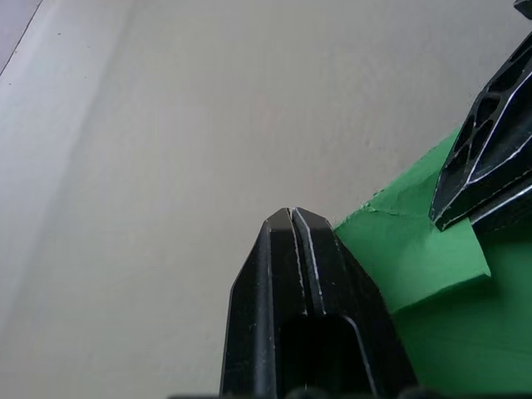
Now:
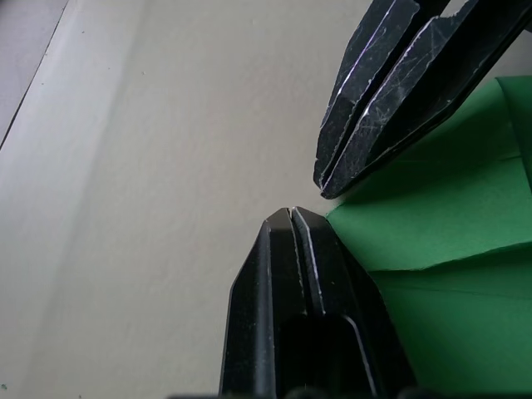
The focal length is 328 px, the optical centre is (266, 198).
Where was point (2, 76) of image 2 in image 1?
out of view
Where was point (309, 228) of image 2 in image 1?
on the gripper
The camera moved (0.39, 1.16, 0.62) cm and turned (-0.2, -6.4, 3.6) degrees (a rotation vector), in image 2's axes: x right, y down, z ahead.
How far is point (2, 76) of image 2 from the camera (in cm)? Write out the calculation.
Match in image 1: out of view, so can't triangulate
Depth ~ 18.6 cm
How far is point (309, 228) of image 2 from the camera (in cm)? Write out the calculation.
Match in image 1: it moves with the camera, so can't triangulate
Depth ~ 7.7 cm
